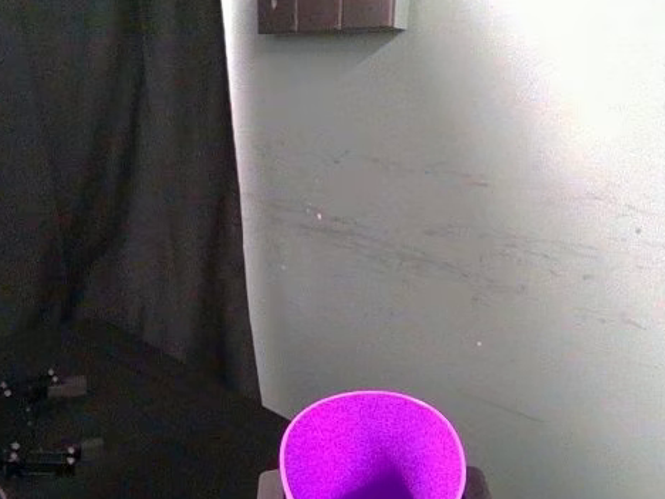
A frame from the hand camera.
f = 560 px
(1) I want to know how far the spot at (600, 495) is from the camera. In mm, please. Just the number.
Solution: 740
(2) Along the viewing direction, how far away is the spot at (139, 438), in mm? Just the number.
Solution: 638
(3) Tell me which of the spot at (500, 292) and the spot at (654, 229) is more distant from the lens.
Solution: spot at (500, 292)
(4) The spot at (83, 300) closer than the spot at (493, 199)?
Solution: no
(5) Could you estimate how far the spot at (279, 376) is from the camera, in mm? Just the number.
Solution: 1124
